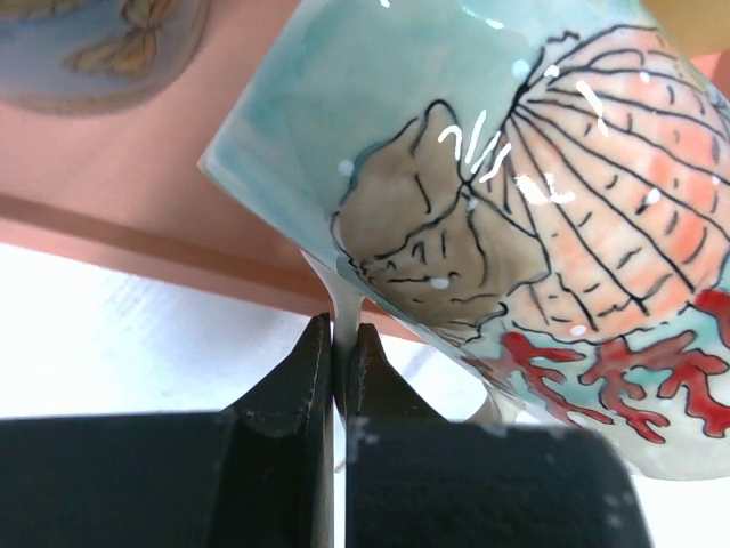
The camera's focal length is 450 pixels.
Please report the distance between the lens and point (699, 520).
31.1 centimeters
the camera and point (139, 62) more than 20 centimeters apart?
no
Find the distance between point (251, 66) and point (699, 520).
39.8 centimeters
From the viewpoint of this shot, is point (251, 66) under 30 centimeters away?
yes
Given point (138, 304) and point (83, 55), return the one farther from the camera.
point (138, 304)
